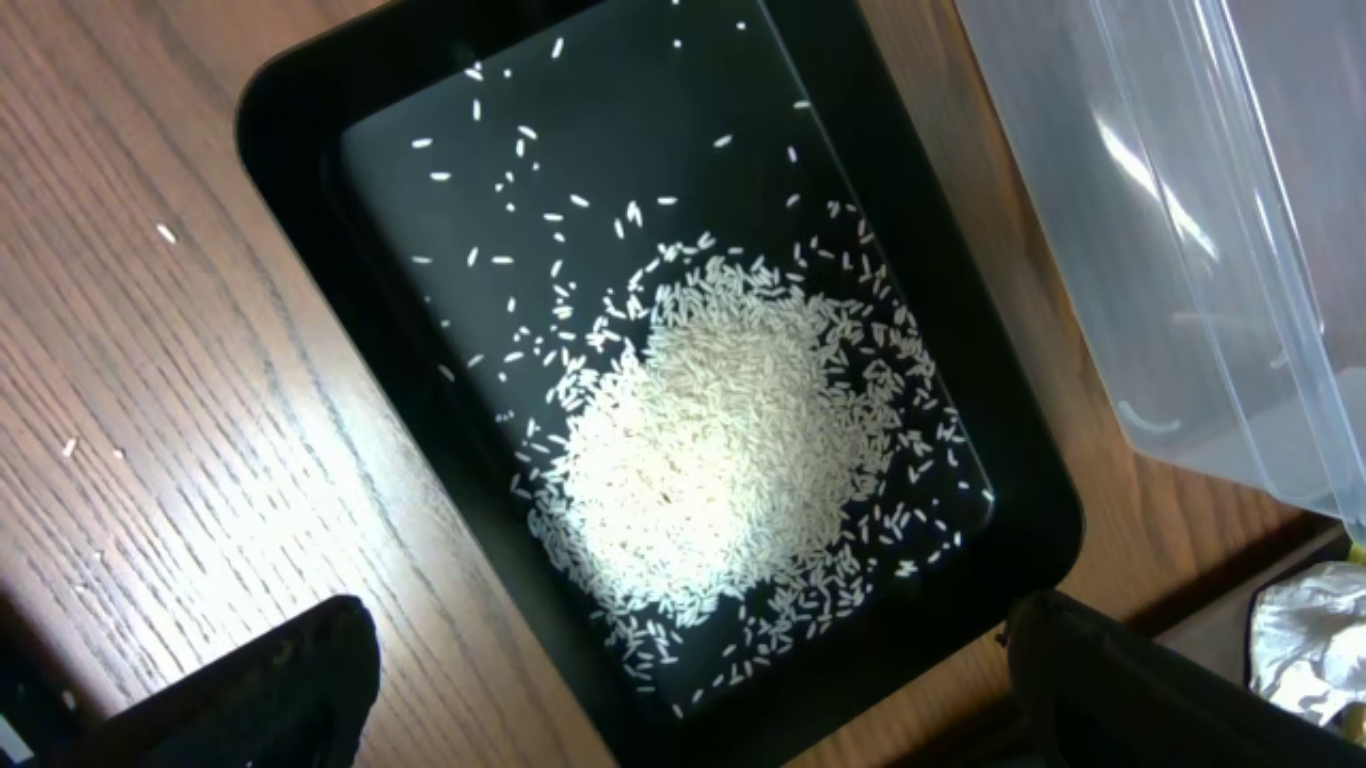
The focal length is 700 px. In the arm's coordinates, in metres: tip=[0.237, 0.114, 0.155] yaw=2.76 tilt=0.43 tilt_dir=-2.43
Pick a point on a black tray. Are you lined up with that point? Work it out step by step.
Black tray: pixel (410, 43)
Spot straight below the gripper: (594, 443)
Gap right in the picture ≈ -0.056 m
Gap up in the picture ≈ 0.127 m
Picture right, in the arm's axes = (cos(yaw), sin(yaw)) = (cos(2.76), sin(2.76)) = (-0.928, 0.372)
Picture up, in the arm's axes = (-sin(yaw), cos(yaw)) = (-0.372, -0.928)
Move = gap right × picture right + gap up × picture up = -0.056 × (-0.928, 0.372) + 0.127 × (-0.372, -0.928) = (0.005, -0.139) m
New position = tip + move = (0.237, 0.114) + (0.005, -0.139) = (0.242, -0.025) m
Length of the move = √(0.005² + (-0.139)²) = 0.139 m
Lined up (within 0.02 m)? 0.139 ≥ 0.02, so no
